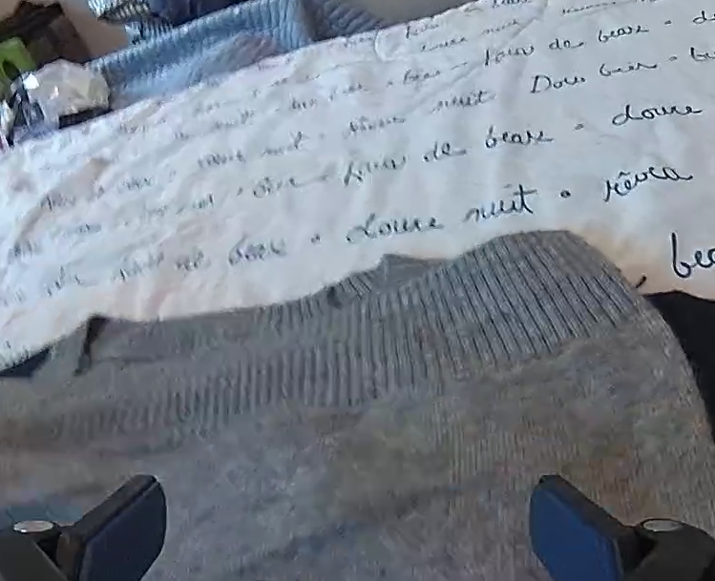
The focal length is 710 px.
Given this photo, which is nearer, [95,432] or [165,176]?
[95,432]

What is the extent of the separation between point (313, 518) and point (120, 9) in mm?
1797

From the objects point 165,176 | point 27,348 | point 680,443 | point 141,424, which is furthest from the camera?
point 165,176

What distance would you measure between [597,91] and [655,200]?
0.423ft

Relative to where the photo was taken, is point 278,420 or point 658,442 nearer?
point 658,442

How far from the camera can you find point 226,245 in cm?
39.3

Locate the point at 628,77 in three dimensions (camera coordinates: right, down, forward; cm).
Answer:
(15.9, -12.6, 38.8)

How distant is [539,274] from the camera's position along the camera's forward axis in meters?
0.245

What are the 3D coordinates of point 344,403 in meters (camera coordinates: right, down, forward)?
(-0.004, 0.037, 0.236)

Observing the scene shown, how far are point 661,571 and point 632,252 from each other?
208 millimetres

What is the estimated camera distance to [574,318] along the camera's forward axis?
22.4 centimetres

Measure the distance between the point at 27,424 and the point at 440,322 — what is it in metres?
0.174

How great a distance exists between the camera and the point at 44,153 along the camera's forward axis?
2.481 feet

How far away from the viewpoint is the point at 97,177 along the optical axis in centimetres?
58.1

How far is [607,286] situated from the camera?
22.6cm

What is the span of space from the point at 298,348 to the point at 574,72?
0.881 ft

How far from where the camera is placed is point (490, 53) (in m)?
0.486

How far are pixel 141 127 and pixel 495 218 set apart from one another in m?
0.453

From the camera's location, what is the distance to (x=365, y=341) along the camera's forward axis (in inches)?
10.13

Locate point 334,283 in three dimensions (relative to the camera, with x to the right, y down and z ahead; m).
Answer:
(-0.010, -0.003, 0.323)

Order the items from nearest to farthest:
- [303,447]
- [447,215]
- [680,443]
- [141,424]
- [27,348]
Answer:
[680,443], [303,447], [141,424], [447,215], [27,348]

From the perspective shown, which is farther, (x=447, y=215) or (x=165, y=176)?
(x=165, y=176)

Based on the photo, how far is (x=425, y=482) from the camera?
0.618 feet
